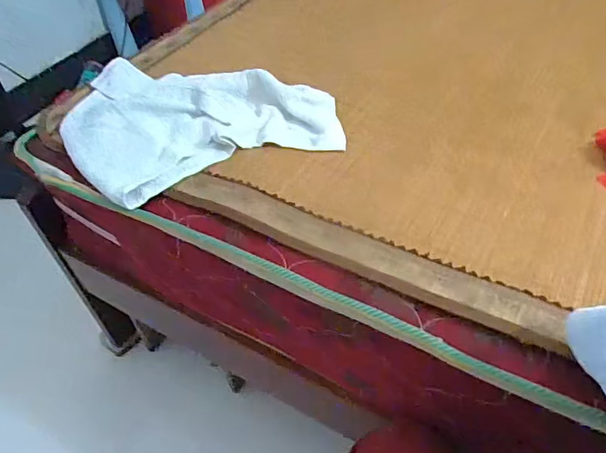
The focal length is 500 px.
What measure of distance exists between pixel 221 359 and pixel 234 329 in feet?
1.656

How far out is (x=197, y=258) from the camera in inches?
25.43

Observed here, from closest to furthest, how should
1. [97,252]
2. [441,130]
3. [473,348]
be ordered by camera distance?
[473,348], [441,130], [97,252]

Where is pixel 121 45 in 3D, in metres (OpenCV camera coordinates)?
(-0.834, -0.834, 2.297)

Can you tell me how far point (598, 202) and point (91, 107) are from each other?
0.709 metres

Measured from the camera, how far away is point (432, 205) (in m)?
0.588

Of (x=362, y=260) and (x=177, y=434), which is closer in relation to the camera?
(x=362, y=260)

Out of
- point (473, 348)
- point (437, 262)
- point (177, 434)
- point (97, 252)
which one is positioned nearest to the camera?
point (473, 348)

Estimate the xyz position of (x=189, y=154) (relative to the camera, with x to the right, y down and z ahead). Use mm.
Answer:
(-155, -98, 680)

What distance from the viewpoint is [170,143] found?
698 mm

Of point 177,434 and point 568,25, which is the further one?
point 177,434

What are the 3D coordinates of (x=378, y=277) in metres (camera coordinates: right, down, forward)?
(0.079, 0.054, 0.519)

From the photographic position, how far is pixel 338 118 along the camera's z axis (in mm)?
703

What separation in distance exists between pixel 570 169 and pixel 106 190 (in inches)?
23.16

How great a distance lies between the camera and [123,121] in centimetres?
73.0

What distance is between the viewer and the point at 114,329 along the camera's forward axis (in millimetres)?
1128

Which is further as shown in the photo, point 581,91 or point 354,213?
point 581,91

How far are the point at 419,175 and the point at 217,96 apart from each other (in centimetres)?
32.0

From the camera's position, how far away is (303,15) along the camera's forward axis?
1.007 m

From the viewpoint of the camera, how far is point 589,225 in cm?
55.7

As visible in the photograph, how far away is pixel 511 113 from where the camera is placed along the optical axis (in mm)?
721

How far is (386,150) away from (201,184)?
0.811 ft

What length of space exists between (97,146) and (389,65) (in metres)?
0.475
